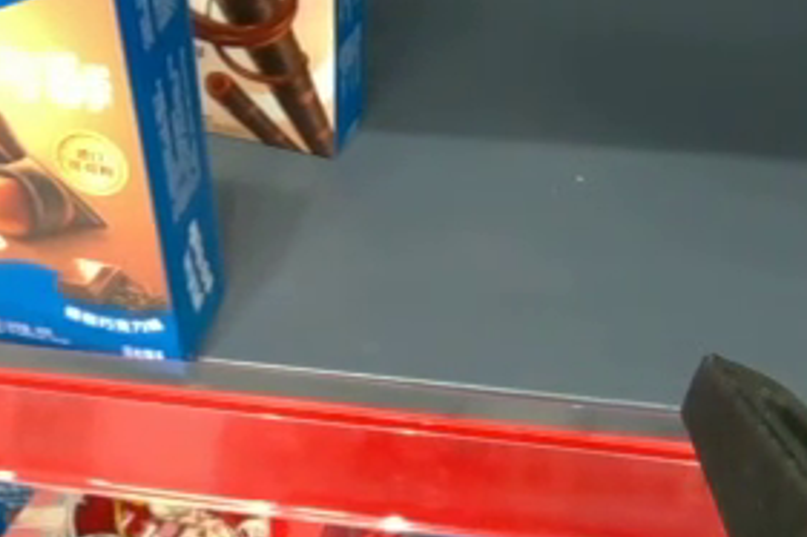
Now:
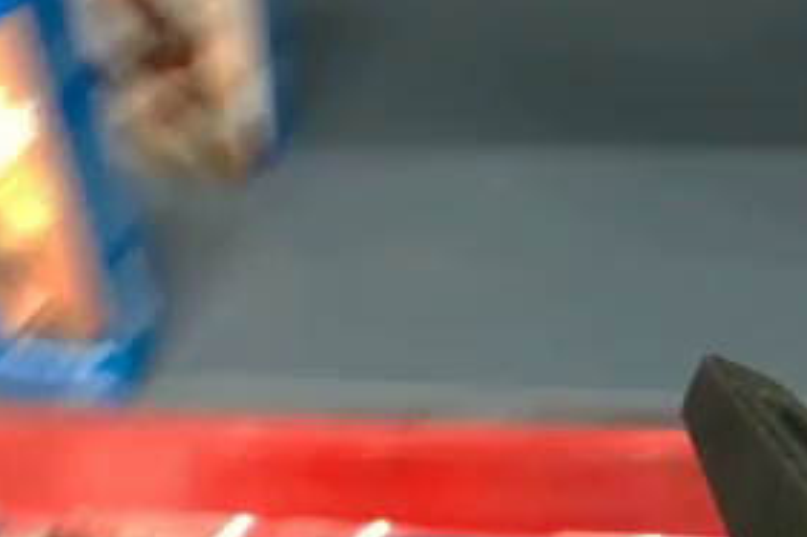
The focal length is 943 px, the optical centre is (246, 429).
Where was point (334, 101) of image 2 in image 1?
[409, 86]
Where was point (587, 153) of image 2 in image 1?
[666, 159]
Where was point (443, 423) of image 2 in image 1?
[497, 423]
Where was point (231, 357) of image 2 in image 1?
[285, 338]
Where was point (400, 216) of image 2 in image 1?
[468, 209]
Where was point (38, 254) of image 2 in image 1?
[102, 217]
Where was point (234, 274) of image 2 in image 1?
[294, 254]
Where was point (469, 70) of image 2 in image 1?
[551, 64]
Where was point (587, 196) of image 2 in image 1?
[663, 203]
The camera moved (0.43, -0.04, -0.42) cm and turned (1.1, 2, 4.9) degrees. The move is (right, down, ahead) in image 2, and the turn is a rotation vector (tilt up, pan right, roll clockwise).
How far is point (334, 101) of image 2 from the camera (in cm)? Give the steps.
Match in image 1: (409, 86)
Lens distortion: small
Corrected for the turn = (409, 86) rotated by (-1.1, -2, -4.9) degrees = (346, 97)
Disparity in x = 346 - 334 = 12 px
Pixels from centre = 346 - 246 = 100 px
Depth = (focal length × move right - pixels from centre × move ahead) / disparity = (943 × 0.43 - 100 × (-0.42)) / 12 = (405.49 - (-42)) / 12 = 447.49 / 12 = 37.3 cm
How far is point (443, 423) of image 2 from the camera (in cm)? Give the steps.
Match in image 1: (497, 423)
Lens distortion: small
Corrected for the turn = (497, 423) rotated by (-1.1, -2, -4.9) degrees = (461, 421)
Disparity in x = 461 - 443 = 18 px
Pixels from centre = 461 - 246 = 215 px
Depth = (focal length × move right - pixels from centre × move ahead) / disparity = (943 × 0.43 - 215 × (-0.42)) / 18 = (405.49 - (-90.3)) / 18 = 495.79 / 18 = 27.5 cm
